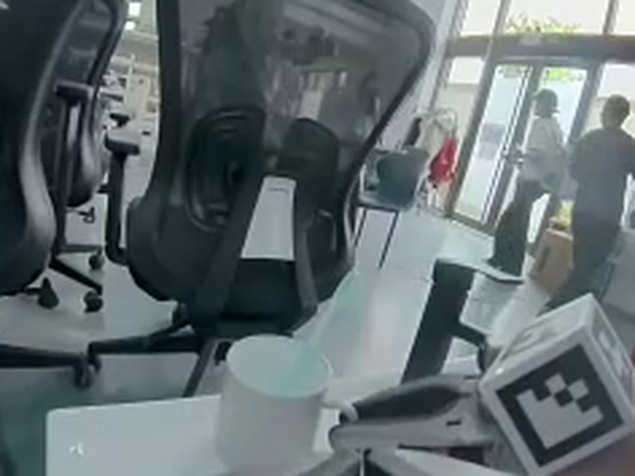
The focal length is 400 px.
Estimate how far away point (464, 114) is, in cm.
534.8
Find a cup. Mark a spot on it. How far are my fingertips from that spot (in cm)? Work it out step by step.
Where the fingertips would meet: at (380, 435), depth ≈ 11.0 cm
Cup: at (273, 396), depth ≈ 27.5 cm
Ahead = object depth - fingertip depth = 27.5 - 11.0 = 16.5 cm
Right of the fingertips ≈ -6.4 cm
Down from the fingertips ≈ 5.1 cm
Distance = √(ahead² + right² + down²) = √(16.5² + (-6.4)² + 5.1²) = 18.4 cm
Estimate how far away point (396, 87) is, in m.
0.777
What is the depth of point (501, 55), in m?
4.904
